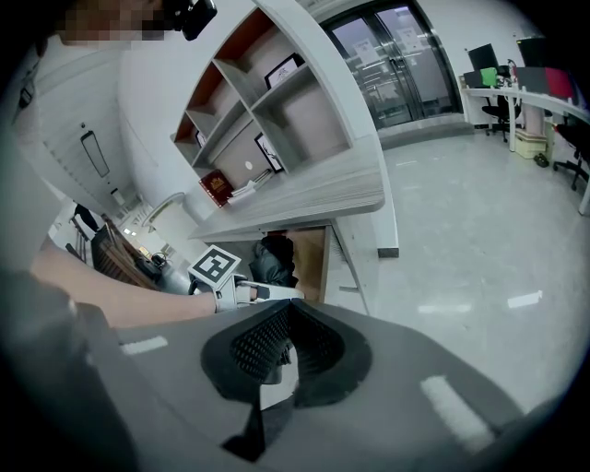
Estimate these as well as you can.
### Check whether the distance from the camera to point column 244, row 139 is below 1.5 meters. (yes/no)
Yes

### Is point column 220, row 206 more distant from the camera than 1.8 meters? (yes/no)
No

### Of the two, point column 368, row 117 and point column 382, row 232, which is closest to the camera?
Point column 368, row 117

### What is the depth value of point column 179, row 237 (meters)?
1.035 meters

### Let me know the depth of point column 404, row 280. (Unit: meters)
0.655 meters

### In this photo, does point column 314, row 253 lie less than 0.8 meters from the point the shot was taken from? (yes/no)
Yes

